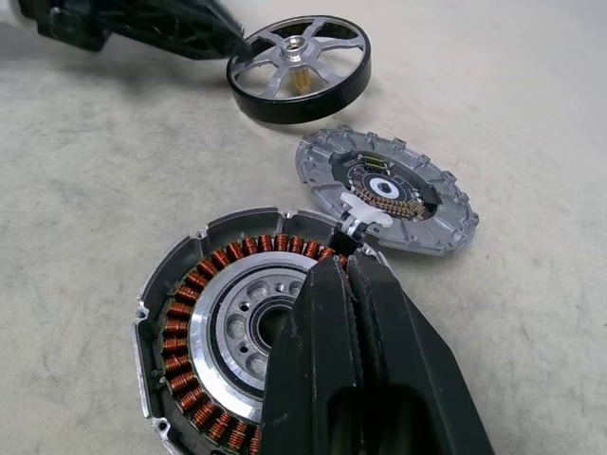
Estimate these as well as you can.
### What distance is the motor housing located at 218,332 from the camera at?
Maybe 4.3 inches.

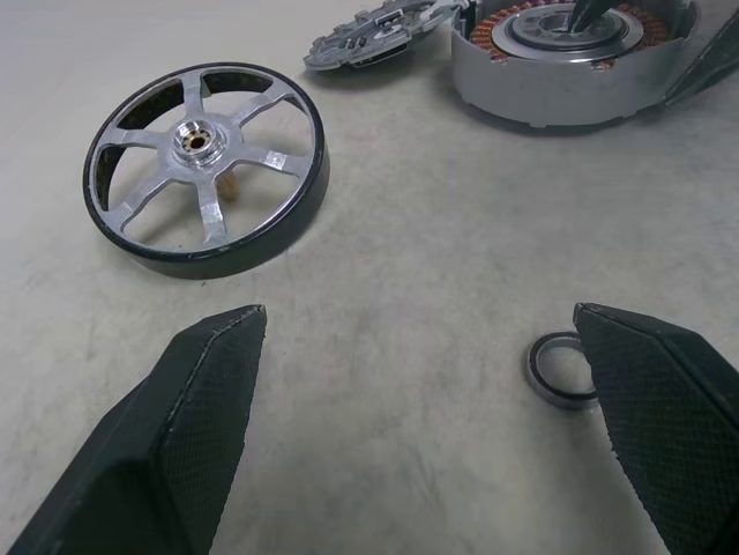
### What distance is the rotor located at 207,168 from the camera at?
Maybe 5.6 inches.

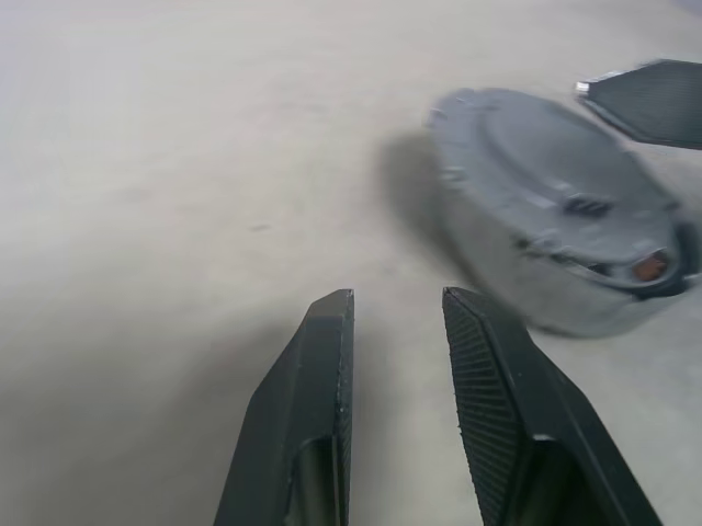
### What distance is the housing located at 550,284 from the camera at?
Maybe 4.9 inches.

